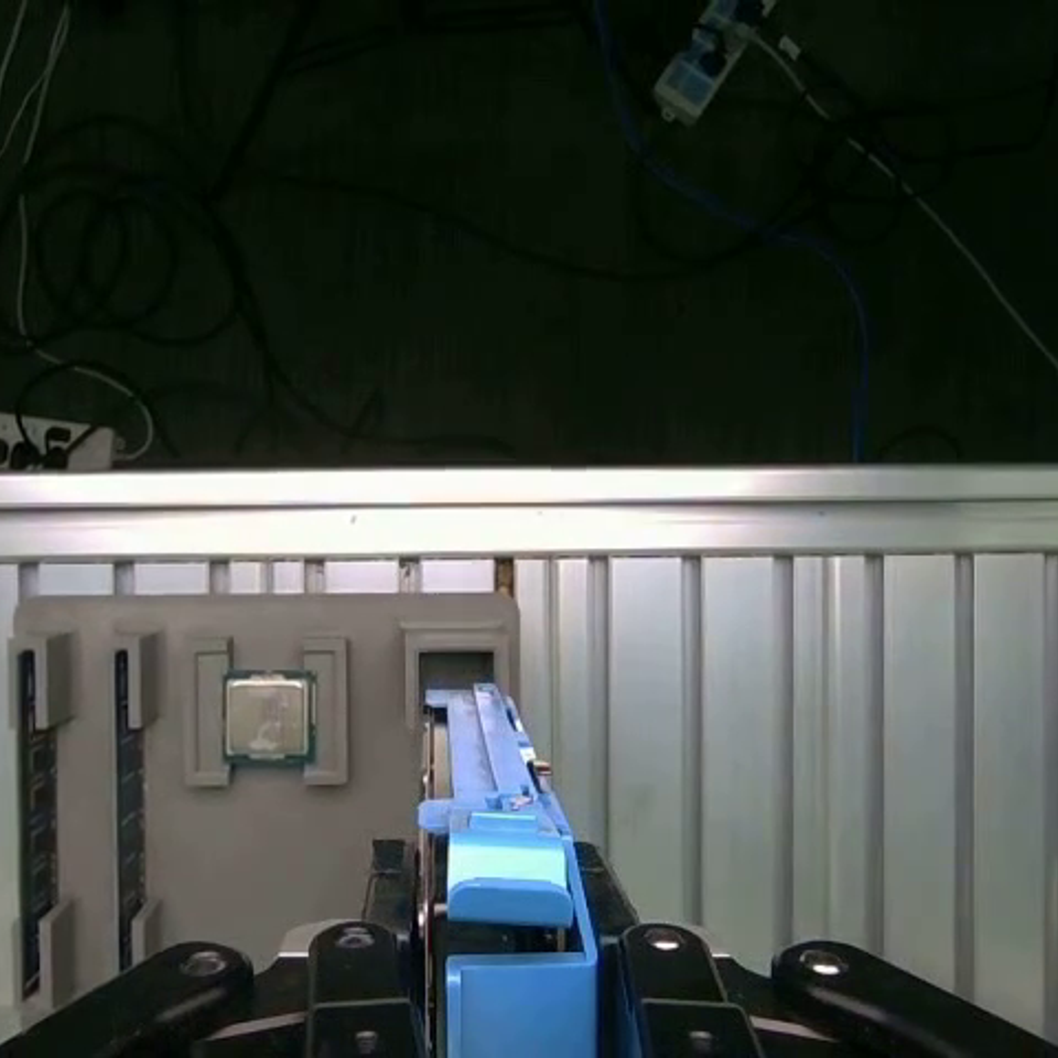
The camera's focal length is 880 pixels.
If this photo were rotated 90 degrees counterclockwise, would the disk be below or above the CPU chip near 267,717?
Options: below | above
above
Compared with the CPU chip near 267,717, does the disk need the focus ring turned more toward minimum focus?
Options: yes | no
yes
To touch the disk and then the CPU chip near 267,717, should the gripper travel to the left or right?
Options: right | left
left
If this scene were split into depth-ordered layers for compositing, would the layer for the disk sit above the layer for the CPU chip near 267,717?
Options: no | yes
yes
